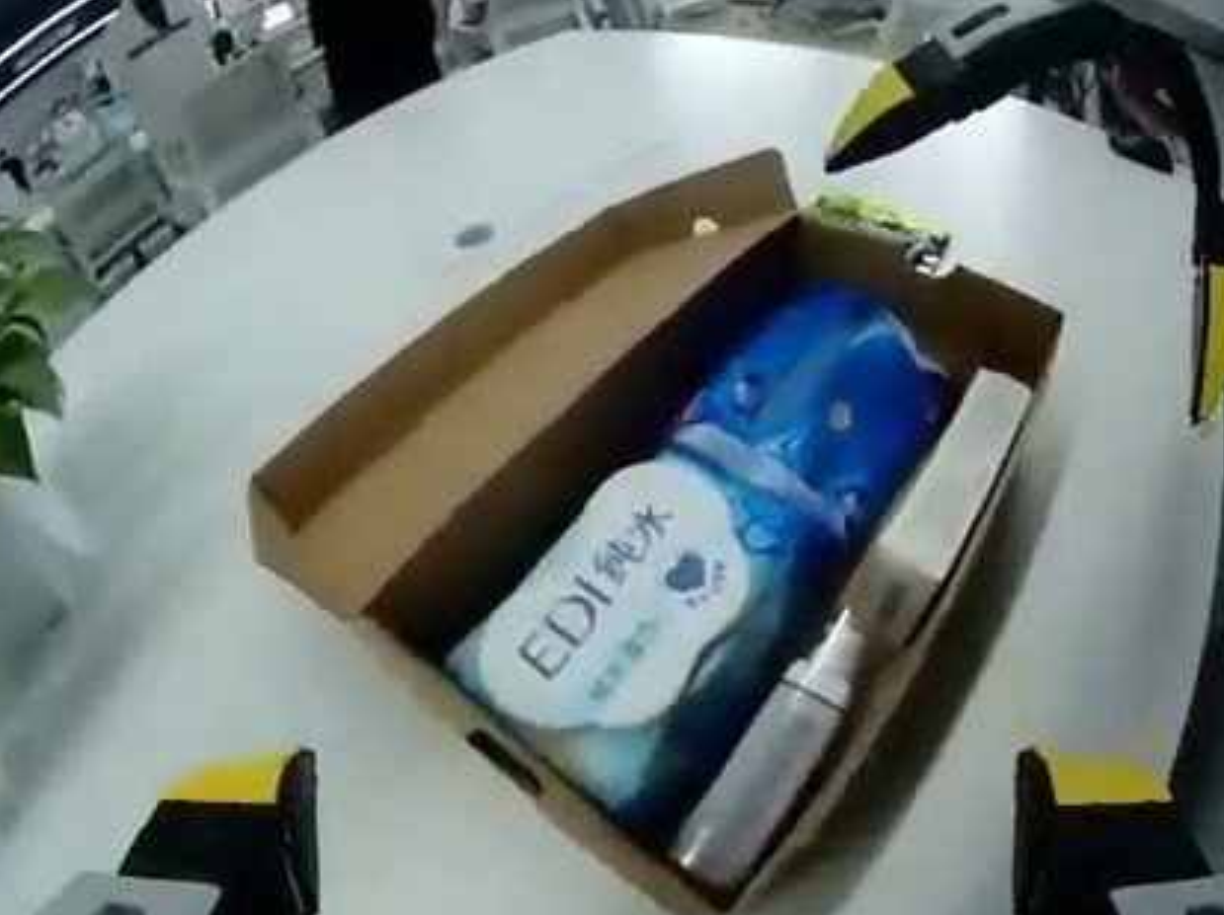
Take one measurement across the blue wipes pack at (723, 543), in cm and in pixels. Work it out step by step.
Real size ≈ 9.0 cm
Opposite edges: (637, 465), (808, 620)
Size in pixels = sqrt((808 - 637)^2 + (620 - 465)^2) = 231 px
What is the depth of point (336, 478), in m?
0.320
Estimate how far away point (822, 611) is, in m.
0.256
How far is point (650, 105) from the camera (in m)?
0.659
